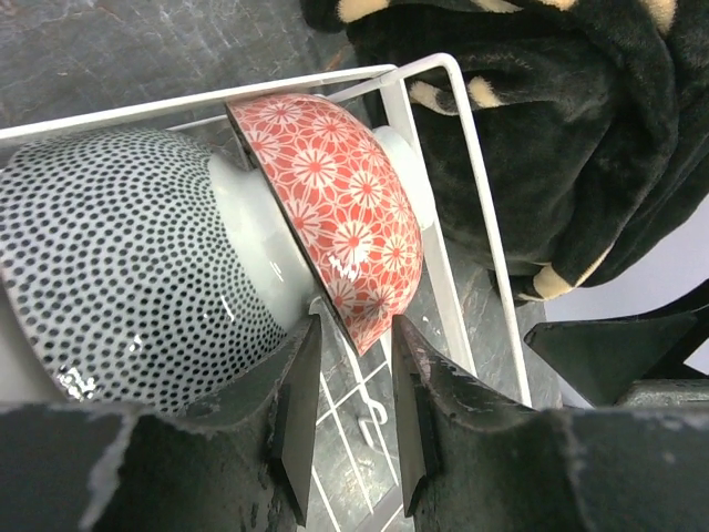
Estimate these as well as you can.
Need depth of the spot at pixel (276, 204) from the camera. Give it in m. 0.130 m
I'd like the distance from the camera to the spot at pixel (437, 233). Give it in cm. 21.8 cm
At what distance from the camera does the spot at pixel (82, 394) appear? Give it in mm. 97 mm
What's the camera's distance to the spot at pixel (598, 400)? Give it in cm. 22.6 cm
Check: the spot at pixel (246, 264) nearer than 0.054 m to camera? no
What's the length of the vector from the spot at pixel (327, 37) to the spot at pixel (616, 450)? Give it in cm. 33.4 cm
